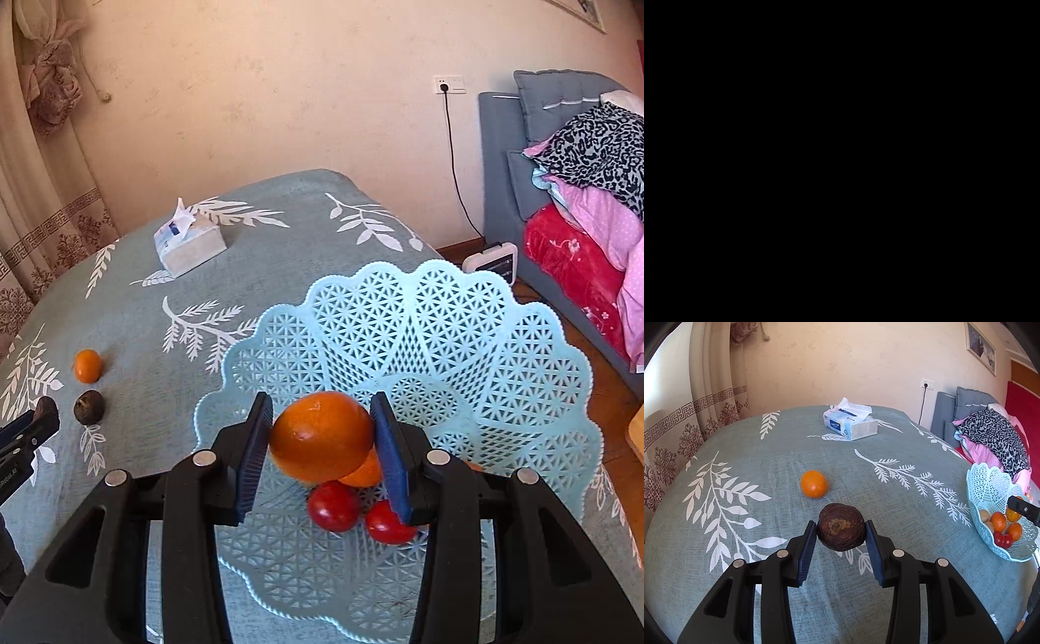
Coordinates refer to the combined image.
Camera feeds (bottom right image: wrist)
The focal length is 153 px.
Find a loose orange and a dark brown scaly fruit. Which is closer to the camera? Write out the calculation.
Loose orange: pixel (814, 483), depth ~ 20.8 cm
Dark brown scaly fruit: pixel (840, 529), depth ~ 11.4 cm
Compare the depths: 11.4 < 20.8
Answer: dark brown scaly fruit
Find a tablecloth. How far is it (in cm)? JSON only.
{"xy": [742, 460], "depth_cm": 28.7}
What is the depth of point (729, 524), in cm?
17.5
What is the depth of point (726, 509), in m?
0.194
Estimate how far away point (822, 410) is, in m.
0.475
